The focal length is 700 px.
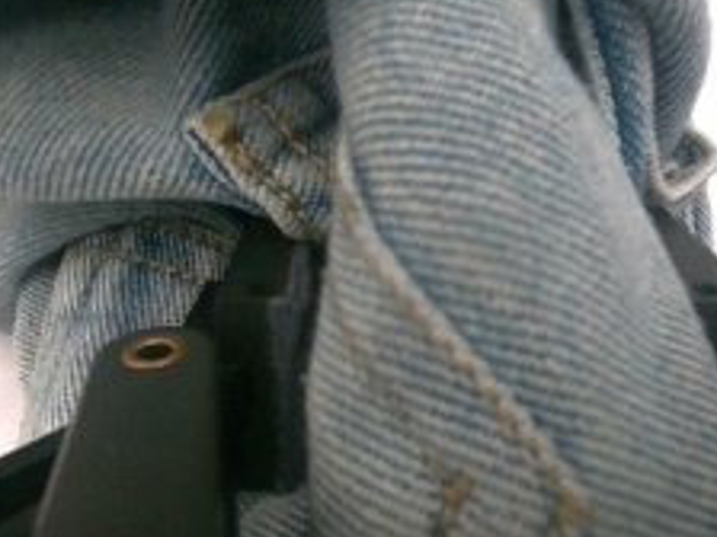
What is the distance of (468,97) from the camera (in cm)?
6.7

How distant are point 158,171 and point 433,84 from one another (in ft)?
0.116

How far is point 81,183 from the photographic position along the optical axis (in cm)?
8.5

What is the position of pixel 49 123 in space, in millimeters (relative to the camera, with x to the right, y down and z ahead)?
(-36, -17, 85)

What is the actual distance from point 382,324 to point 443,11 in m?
0.032

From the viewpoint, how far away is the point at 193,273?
9.8 cm

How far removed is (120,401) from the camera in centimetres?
7.0

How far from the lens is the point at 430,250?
0.064 metres

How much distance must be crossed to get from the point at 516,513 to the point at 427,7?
0.049m

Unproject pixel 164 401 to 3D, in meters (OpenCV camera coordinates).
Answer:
(-0.019, 0.013, 0.070)

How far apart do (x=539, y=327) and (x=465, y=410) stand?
1.0 centimetres

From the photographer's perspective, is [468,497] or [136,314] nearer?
[468,497]

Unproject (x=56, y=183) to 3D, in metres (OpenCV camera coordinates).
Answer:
(-0.035, -0.010, 0.084)

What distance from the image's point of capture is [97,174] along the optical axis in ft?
0.276

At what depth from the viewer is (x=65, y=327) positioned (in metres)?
0.099

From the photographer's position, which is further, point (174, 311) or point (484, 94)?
point (174, 311)

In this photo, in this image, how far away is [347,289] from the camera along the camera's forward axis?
6.7 centimetres

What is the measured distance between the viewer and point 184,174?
85 millimetres

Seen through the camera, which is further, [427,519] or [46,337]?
[46,337]
